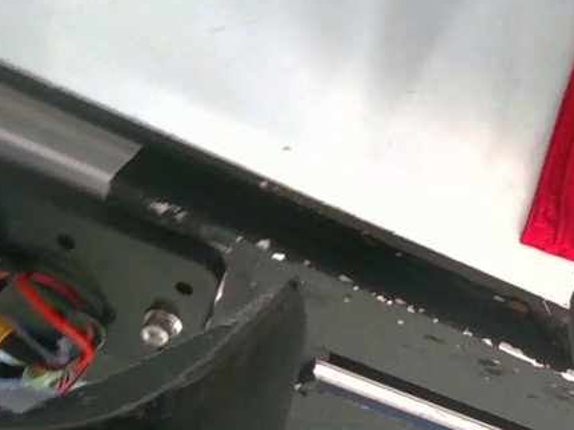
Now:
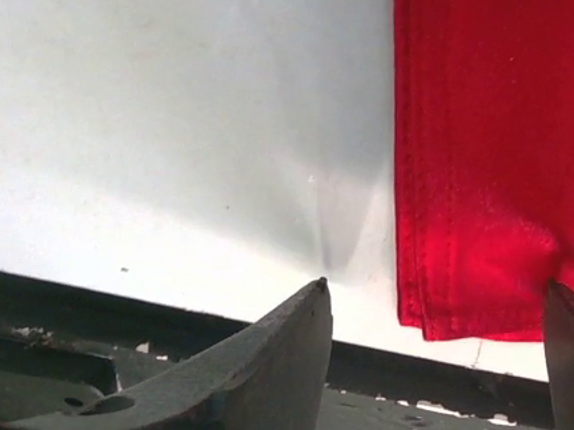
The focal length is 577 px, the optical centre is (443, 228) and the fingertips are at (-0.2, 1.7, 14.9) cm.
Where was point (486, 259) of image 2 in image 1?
out of view
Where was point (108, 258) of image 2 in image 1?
[278, 134]
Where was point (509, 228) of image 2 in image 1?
out of view
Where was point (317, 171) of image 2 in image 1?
[505, 66]
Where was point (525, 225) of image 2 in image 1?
out of view
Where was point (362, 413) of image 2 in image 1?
[444, 349]
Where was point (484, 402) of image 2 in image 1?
[557, 356]
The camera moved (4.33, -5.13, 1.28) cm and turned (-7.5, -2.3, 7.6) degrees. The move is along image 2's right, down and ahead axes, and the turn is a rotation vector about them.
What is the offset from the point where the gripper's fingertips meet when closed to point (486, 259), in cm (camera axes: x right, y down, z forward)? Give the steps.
Match in image 1: out of view, so can't triangulate
Depth by eye ≈ 14.7 cm
Right of the camera = (x - centre x) × depth / focal length = (486 - 443) × 14.7 / 577 = 1.1 cm
Down from the camera = (y - centre y) × depth / focal length = (259 - 228) × 14.7 / 577 = 0.8 cm
Offset = (right, down, depth) - fingertips = (1.1, 0.8, 14.7) - (-0.2, 1.7, 14.9) = (1.3, -0.9, -0.2) cm
If I closed now, would that point be between the fingertips? maybe
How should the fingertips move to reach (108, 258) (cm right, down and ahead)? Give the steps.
Match in image 1: (278, 134)
Lens distortion: small
With the camera's turn undone = (278, 134) rotated by (7.5, 2.3, -7.6) degrees = (282, 78)
Disparity in y = 78 - 258 = -180 px
Pixels from centre = 78 - 228 = -150 px
Depth = (focal length × move down - pixels from centre × move ahead) / disparity = (577 × (-5.13) - (-150) × 1.28) / (-180) = (-2960.01 - (-192)) / (-180) = -2768.01 / (-180) = 15.4 cm
Right of the camera = (x - centre x) × depth / focal length = (108 - 443) × 15.4 / 577 = -8.9 cm
Down from the camera = (y - centre y) × depth / focal length = (258 - 228) × 15.4 / 577 = 0.8 cm
Offset = (right, down, depth) - fingertips = (-8.9, 0.8, 15.4) - (-0.2, 1.7, 14.9) = (-8.7, -0.9, 0.5) cm
If I closed now, would that point be between the fingertips? no
